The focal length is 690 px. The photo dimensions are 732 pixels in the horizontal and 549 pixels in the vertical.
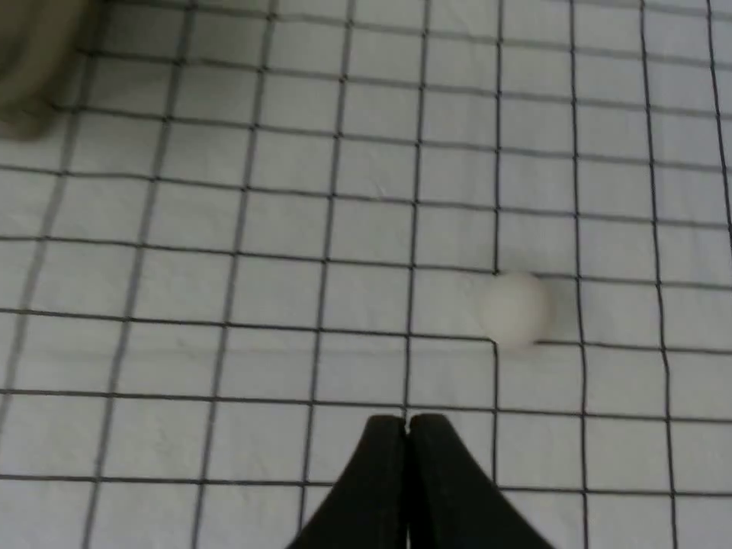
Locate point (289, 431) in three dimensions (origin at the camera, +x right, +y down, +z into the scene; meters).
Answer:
(-0.036, 0.073, 0.321)

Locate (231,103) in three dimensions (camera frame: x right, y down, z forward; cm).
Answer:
(-7.0, -8.9, 36.4)

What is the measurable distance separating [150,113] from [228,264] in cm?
8.9

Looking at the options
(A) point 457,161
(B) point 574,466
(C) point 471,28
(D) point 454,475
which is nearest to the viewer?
(D) point 454,475

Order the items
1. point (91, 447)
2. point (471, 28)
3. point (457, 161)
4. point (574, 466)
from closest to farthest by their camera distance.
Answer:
1. point (91, 447)
2. point (574, 466)
3. point (457, 161)
4. point (471, 28)

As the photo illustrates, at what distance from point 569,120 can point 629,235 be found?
73mm

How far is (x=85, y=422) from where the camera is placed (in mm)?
311

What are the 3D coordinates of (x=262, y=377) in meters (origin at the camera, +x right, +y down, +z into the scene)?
(-0.049, 0.048, 0.327)

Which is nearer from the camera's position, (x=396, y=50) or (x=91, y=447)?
(x=91, y=447)

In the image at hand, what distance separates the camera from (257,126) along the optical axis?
0.36 meters

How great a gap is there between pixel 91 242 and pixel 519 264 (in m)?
0.21

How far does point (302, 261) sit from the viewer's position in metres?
0.34

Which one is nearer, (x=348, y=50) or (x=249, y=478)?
(x=249, y=478)

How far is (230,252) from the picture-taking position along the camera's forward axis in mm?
342

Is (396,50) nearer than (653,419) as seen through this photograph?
No

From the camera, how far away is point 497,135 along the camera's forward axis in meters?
0.38

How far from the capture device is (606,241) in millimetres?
370

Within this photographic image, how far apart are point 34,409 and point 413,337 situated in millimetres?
175

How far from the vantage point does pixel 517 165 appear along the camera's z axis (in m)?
0.38

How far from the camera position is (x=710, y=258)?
376mm

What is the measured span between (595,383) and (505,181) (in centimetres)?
11.6

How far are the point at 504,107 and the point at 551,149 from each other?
0.114 feet

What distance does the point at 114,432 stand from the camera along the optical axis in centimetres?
31.2
